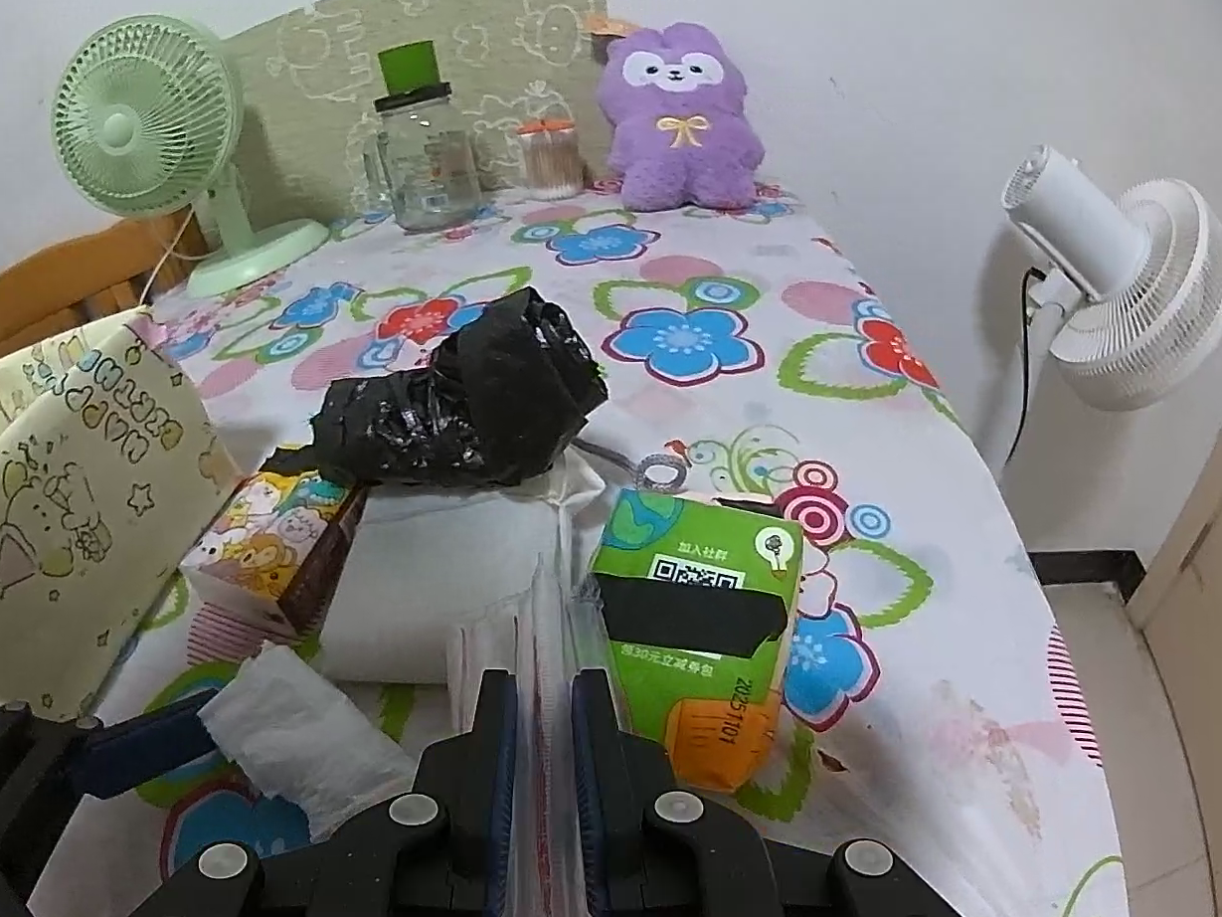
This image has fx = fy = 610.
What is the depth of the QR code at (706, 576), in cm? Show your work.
True span ≈ 2.3 cm
Opposite edges: (652, 566), (742, 583)
Span in pixels = √((742 - 652)² + (583 - 566)²) = 92 px
Distance = focal length × true span / span in pixels = 610 × 2.3 / 92 = 15.2 cm
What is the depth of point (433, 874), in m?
0.071
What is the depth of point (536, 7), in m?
0.459
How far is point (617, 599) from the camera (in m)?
0.150
